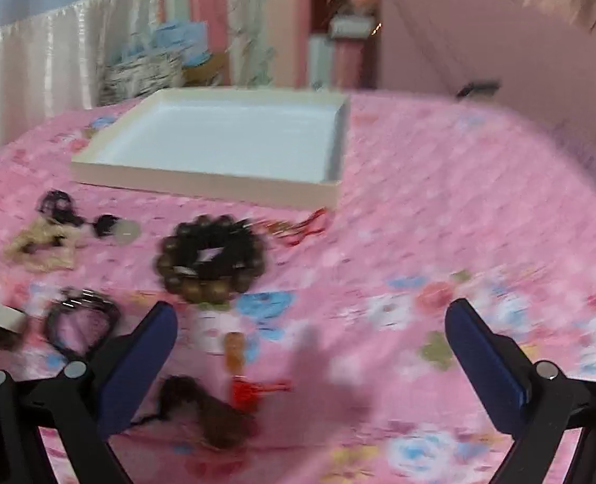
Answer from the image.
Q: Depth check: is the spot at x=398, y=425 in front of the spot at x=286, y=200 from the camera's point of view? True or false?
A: True
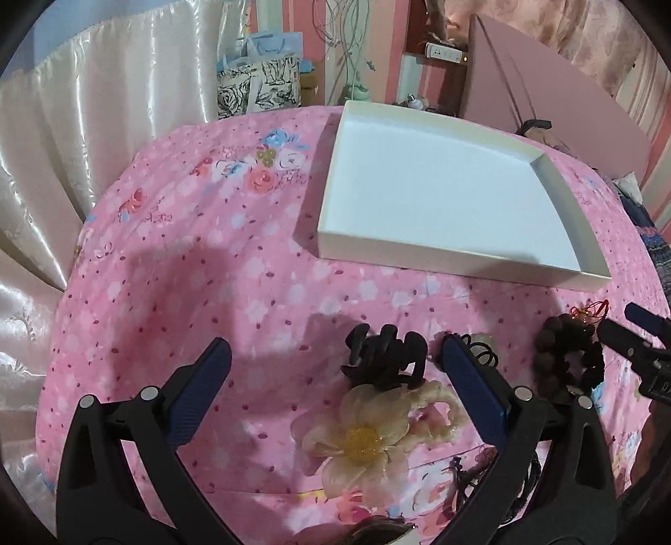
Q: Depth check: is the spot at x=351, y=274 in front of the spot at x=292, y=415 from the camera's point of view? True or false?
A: False
